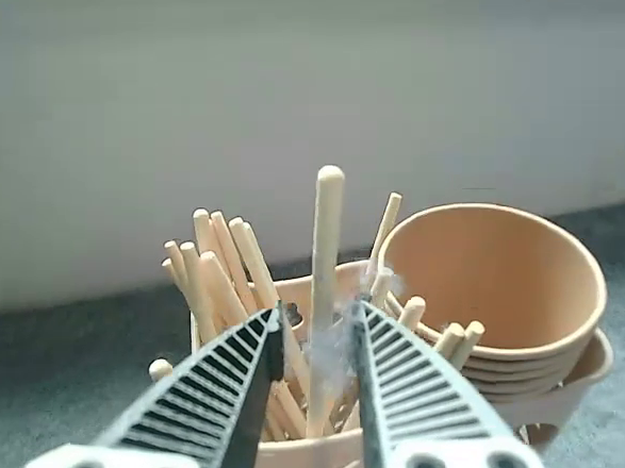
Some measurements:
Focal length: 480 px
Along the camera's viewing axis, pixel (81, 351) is 0.372 m out.
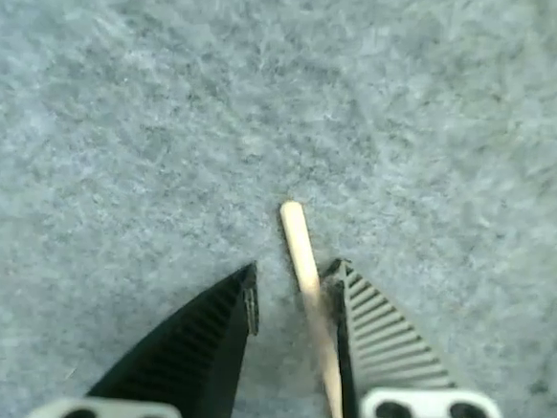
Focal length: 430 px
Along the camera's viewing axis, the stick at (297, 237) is 0.112 m out.
